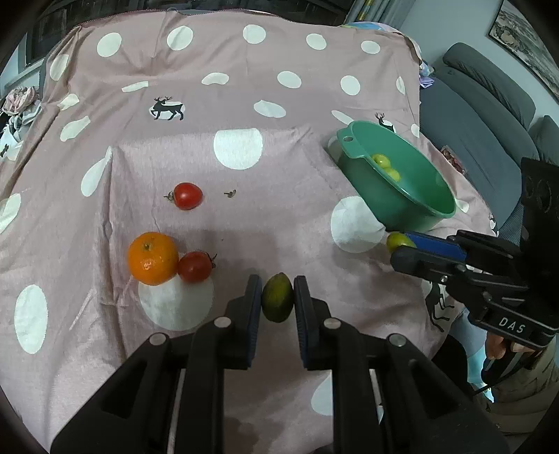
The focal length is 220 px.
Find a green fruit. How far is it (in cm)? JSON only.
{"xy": [277, 297], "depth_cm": 10.9}
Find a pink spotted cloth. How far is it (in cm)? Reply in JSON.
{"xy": [280, 217], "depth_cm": 23.1}
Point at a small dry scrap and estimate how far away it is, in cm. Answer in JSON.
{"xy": [230, 193], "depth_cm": 23.1}
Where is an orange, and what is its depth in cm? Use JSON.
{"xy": [153, 257], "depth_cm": 13.6}
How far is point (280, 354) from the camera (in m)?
0.150
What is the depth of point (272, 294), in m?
0.110
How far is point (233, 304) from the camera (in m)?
0.095
